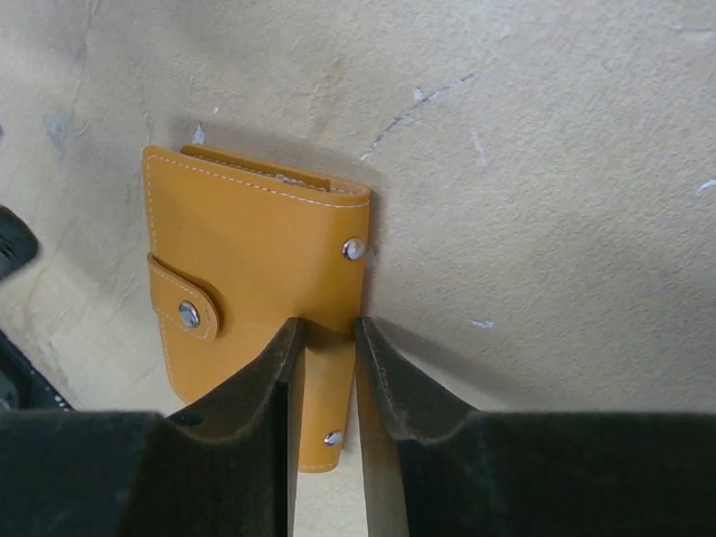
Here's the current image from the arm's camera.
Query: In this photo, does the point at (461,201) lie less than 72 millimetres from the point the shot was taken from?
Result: No
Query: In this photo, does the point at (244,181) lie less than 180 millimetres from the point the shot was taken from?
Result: Yes
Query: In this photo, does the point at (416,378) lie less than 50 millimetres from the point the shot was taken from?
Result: No
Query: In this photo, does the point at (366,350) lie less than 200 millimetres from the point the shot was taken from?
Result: Yes
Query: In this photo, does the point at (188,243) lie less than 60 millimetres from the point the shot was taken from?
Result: No
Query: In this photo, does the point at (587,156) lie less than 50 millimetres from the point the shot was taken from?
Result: No
